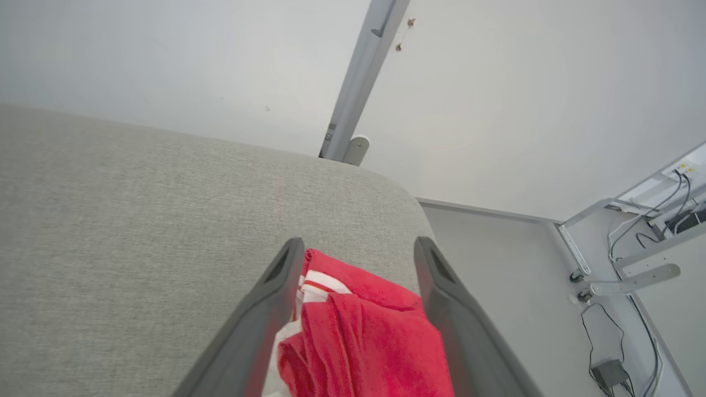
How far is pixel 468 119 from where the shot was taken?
62.8 cm

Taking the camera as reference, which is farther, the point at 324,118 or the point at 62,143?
the point at 324,118

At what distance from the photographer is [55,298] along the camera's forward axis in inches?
6.78

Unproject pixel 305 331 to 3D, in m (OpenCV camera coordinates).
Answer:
(-0.031, 0.087, 0.179)

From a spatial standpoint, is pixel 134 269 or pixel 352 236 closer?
pixel 134 269

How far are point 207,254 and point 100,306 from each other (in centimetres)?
7.4

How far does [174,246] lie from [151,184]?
0.237 feet

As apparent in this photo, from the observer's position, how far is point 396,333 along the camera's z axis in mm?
202

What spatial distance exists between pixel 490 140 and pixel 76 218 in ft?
2.507

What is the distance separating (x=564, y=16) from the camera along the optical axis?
1.538ft

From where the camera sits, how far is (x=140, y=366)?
0.169m

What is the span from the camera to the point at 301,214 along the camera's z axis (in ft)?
0.969

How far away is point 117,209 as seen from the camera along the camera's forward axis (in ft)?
0.735

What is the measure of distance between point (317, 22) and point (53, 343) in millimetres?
406

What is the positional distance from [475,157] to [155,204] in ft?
2.339

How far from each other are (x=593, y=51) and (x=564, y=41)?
0.275 feet

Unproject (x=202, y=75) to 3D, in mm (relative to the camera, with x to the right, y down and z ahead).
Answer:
(-214, -175, 384)

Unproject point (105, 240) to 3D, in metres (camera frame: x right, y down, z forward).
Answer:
(-0.190, 0.032, 0.206)

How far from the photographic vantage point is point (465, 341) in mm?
66

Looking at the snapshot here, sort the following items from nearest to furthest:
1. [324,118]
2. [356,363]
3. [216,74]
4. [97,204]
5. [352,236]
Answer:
[356,363], [97,204], [352,236], [216,74], [324,118]

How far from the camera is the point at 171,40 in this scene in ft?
1.115

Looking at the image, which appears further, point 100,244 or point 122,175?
point 122,175

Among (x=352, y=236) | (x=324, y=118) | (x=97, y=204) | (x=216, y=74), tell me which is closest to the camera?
(x=97, y=204)
